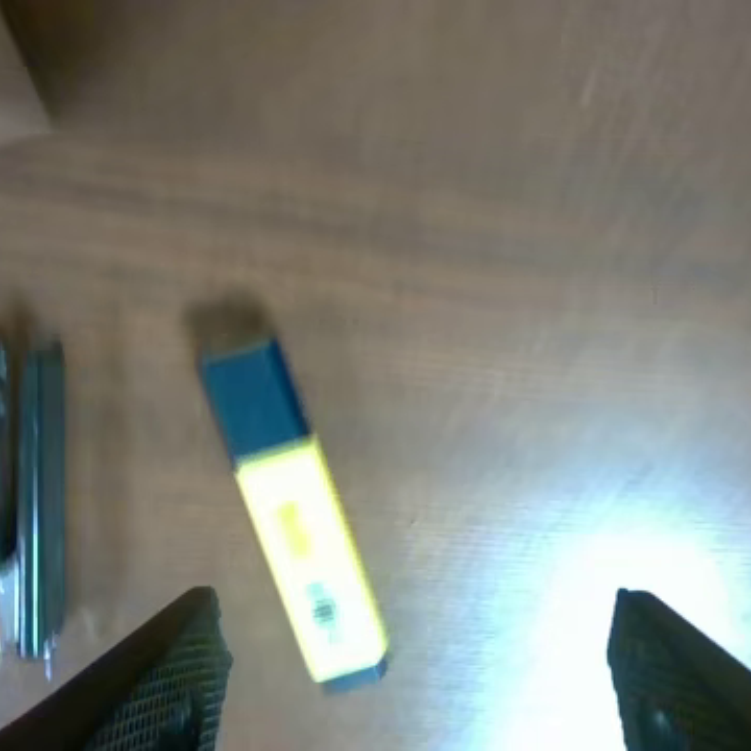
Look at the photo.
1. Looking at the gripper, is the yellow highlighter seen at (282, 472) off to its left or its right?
left
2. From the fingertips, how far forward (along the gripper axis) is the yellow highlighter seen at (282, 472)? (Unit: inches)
roughly 3.7 inches
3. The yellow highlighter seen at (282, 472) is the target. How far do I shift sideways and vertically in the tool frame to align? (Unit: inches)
1.6 inches left, 1.4 inches down
